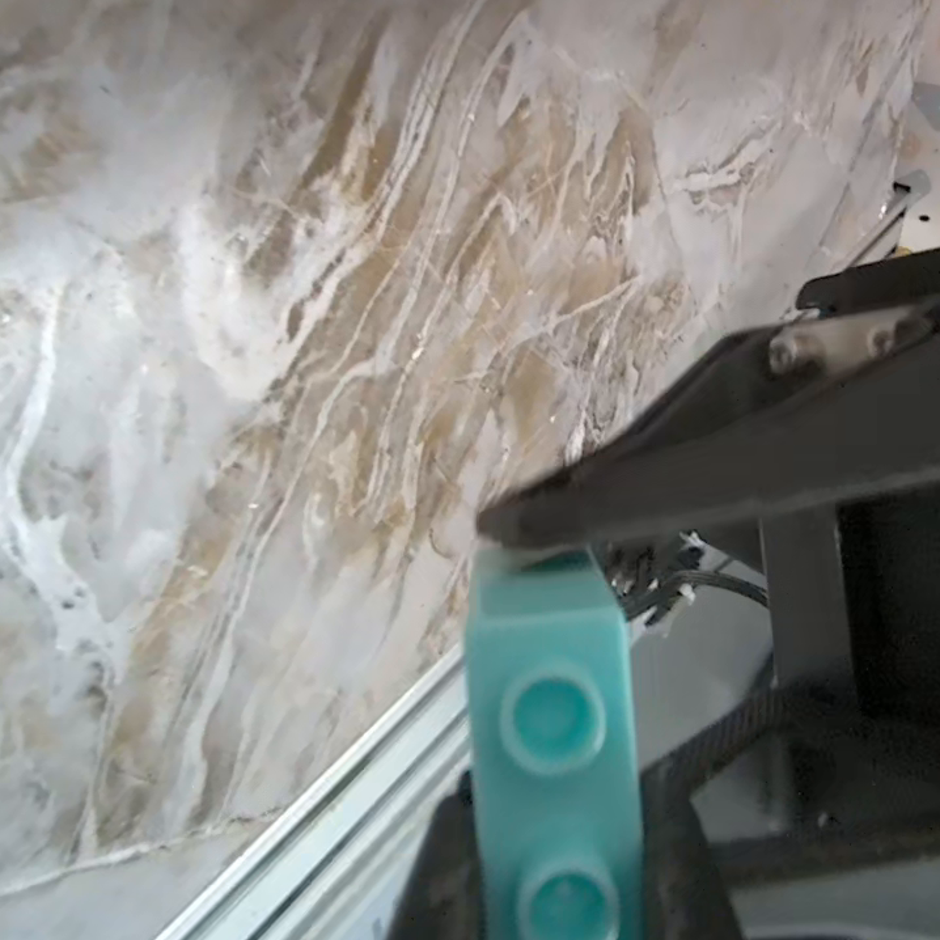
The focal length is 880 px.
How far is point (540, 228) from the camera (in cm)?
28.8
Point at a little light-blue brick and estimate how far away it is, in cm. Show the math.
Pixel: (545, 650)
Endpoints: (471, 766), (635, 754)
Size in pixels = √((635 − 471)² + (766 − 754)²) = 164 px
Real size ≈ 1.5 cm
Distance = focal length × real size / size in pixels = 880 × 1.5 / 164 = 8.0 cm
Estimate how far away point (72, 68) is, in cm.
15.4
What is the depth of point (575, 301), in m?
0.32
